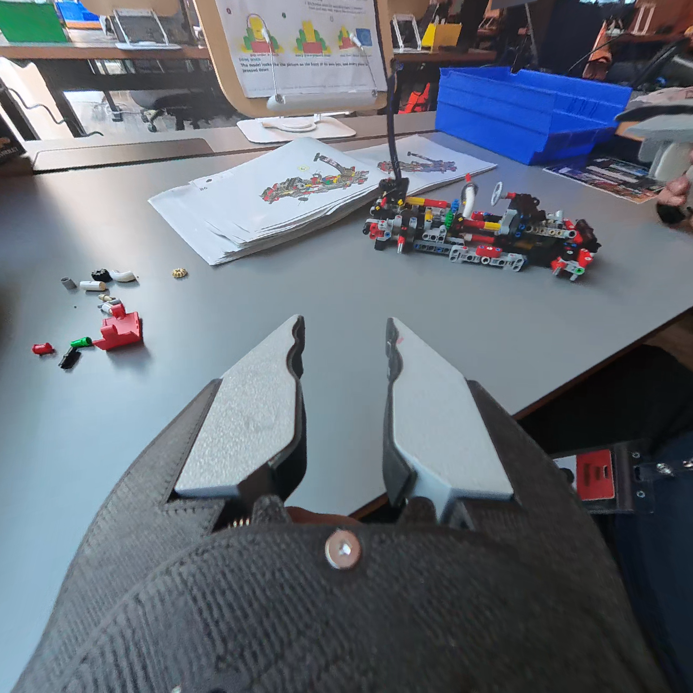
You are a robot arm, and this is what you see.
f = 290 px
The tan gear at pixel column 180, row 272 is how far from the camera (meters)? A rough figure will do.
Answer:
0.27 meters
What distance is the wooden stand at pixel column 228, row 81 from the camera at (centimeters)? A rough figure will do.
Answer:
43 centimeters
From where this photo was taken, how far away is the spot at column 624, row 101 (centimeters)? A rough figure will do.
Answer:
53 centimeters
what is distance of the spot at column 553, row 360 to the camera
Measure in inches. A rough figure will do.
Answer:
9 inches
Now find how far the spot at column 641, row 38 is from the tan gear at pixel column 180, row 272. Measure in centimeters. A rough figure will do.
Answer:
400 centimeters
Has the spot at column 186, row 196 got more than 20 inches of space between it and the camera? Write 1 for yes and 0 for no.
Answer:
0
